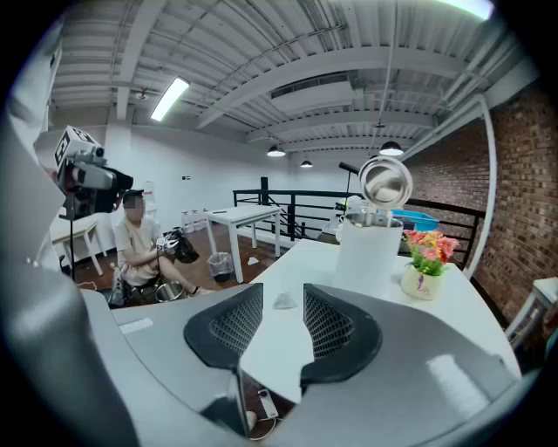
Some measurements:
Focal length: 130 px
depth order the surface at <177, 147> vs the surface at <364, 189> - farther: The surface at <177, 147>
the teapot at <370, 248> depth (from camera): 21.8cm
the surface at <167, 186> depth (from camera): 254.4cm
more remote of the tea bag at <285, 300> and the surface at <265, 128>: The surface at <265, 128>
depth of the surface at <364, 219>: 30.9cm
the surface at <170, 198> vs the surface at <386, 281> nearer: The surface at <386, 281>
